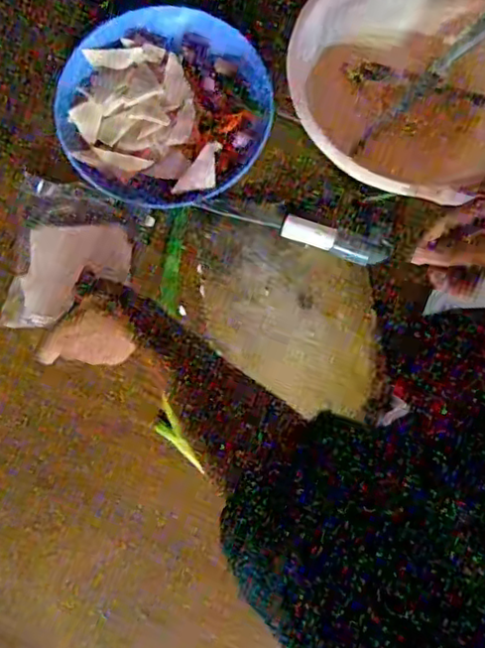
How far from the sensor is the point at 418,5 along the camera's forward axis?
2.135 feet

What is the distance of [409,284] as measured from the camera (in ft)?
2.073

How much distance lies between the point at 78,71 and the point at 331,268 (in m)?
0.340

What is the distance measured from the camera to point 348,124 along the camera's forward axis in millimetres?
694

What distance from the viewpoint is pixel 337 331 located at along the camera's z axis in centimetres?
64.8

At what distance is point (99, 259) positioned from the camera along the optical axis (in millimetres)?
643

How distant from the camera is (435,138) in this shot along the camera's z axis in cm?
68.2

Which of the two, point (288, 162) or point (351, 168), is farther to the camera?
point (288, 162)

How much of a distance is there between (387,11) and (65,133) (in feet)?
1.180

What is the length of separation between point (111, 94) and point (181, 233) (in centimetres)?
17.2

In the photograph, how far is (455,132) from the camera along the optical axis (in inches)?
26.62

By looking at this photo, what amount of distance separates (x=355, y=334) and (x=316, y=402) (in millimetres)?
78

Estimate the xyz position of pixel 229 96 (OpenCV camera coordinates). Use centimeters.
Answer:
(-1.4, -24.3, 66.1)

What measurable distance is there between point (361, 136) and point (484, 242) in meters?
0.253

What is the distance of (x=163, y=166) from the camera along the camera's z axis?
2.113 ft

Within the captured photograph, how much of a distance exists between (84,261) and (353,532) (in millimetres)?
400

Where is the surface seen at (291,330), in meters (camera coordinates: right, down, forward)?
(0.047, 0.004, 0.646)

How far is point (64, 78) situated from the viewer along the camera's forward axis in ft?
2.149

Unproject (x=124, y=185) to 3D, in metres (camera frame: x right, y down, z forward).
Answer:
(-0.122, -0.145, 0.638)

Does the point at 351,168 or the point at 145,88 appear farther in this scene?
the point at 145,88
